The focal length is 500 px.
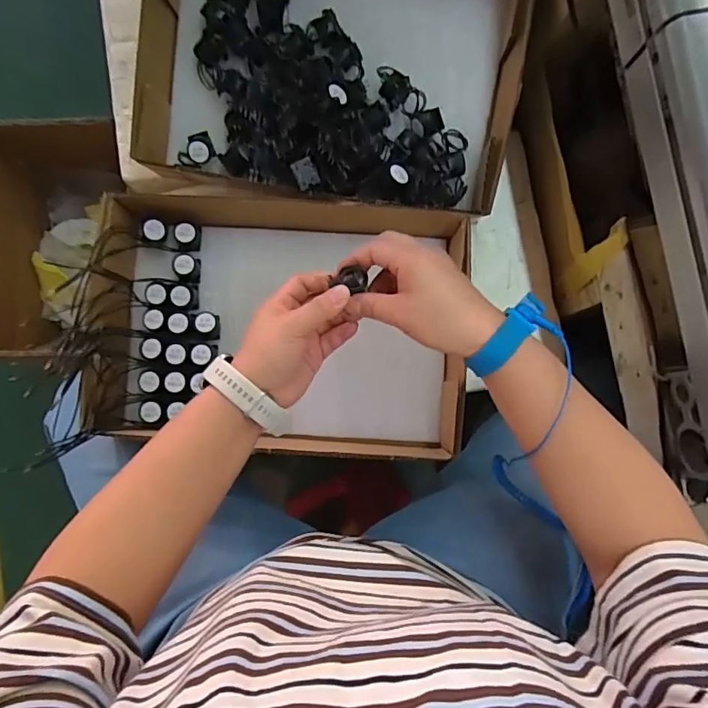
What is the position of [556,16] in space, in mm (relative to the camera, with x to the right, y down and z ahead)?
(187, -312, 481)

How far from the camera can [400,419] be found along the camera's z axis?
53.4cm

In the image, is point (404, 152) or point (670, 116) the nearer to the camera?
point (670, 116)

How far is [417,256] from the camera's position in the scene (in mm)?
358

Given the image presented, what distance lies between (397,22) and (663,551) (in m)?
0.548

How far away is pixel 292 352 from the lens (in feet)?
1.237

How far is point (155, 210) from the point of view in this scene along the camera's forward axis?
0.512 metres

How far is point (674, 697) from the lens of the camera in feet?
0.806

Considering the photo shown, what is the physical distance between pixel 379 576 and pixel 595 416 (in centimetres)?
19.3

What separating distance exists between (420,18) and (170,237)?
35.1cm

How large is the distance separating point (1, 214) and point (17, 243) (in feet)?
0.174

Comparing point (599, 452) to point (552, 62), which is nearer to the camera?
point (599, 452)

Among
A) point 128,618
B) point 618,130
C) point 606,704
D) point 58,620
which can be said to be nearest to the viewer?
point 606,704

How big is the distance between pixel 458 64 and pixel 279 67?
0.625 ft

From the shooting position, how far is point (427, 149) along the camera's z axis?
19.97 inches

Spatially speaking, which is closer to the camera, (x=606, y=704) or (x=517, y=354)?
(x=606, y=704)

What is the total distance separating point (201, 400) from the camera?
1.202ft

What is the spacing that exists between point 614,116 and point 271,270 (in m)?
0.349

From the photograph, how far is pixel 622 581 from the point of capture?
324 millimetres

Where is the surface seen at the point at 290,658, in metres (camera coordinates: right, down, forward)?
(-0.033, 0.155, 0.249)

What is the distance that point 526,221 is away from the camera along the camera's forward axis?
1.871 feet

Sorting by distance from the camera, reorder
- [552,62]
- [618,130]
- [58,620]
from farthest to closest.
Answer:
[552,62] > [618,130] > [58,620]

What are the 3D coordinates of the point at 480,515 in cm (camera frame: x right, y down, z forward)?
(12.7, 16.4, 50.1)
